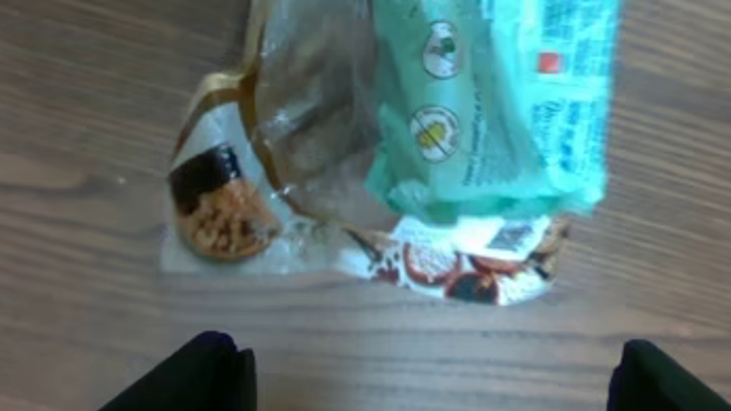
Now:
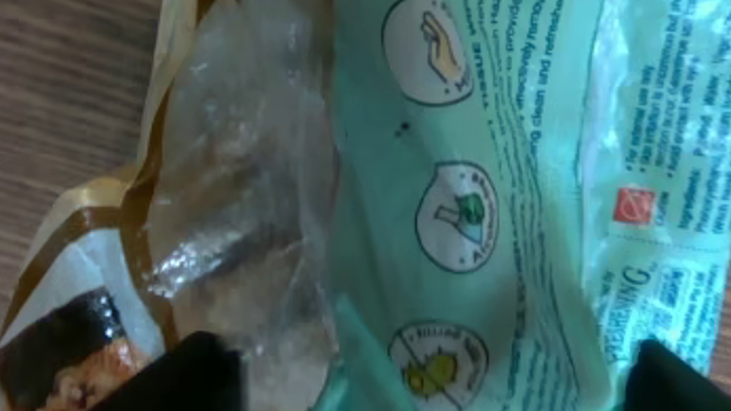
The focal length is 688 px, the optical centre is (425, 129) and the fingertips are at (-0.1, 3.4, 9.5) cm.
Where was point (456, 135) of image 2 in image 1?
[440, 9]
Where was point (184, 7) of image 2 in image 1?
out of view
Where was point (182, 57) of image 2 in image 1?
out of view
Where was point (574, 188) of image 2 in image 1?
[512, 50]
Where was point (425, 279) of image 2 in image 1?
[426, 84]
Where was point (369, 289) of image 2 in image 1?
[396, 97]
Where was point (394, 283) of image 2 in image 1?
[410, 89]
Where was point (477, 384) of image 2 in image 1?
[455, 142]
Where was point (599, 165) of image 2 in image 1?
[527, 39]
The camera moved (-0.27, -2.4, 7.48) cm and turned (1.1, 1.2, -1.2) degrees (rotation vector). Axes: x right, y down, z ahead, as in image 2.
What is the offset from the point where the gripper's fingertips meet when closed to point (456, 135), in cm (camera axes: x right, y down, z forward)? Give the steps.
In image 1: (440, 9)
Lens distortion: small
Without the rotation = (440, 9) rotated by (-1.1, -1.2, 1.2) degrees = (428, 23)
Shift in y = 23 - 135 = -112 px
Pixels from centre = 23 - 129 = -106 px
Depth = (focal length * move down - pixels from centre * move ahead) / shift = (688 * (-2.4) - (-106) * 7.48) / (-112) = (-1651.2 - (-792.88)) / (-112) = -858.32 / (-112) = 7.7 cm
Right of the camera = (x - centre x) * depth / focal length = (456 - 425) * 7.7 / 688 = 0.3 cm
Down from the camera = (y - centre y) * depth / focal length = (135 - 129) * 7.7 / 688 = 0.1 cm
Offset = (right, down, depth) - fingertips = (0.3, 0.1, 7.7) - (-0.1, 3.4, 9.5) = (0.4, -3.3, -1.8) cm
Would the fingertips close on that exact spot? no
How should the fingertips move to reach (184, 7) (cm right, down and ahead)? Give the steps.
In image 1: out of view, so can't triangulate
Depth: about 12.6 cm
Right of the camera = (x - centre x) * depth / focal length = (184 - 425) * 12.6 / 688 = -4.4 cm
Down from the camera = (y - centre y) * depth / focal length = (7 - 129) * 12.6 / 688 = -2.2 cm
Offset = (right, down, depth) - fingertips = (-4.4, -2.2, 12.6) - (-0.1, 3.4, 9.5) = (-4.3, -5.6, 3.1) cm
Would the fingertips close on that exact spot? no
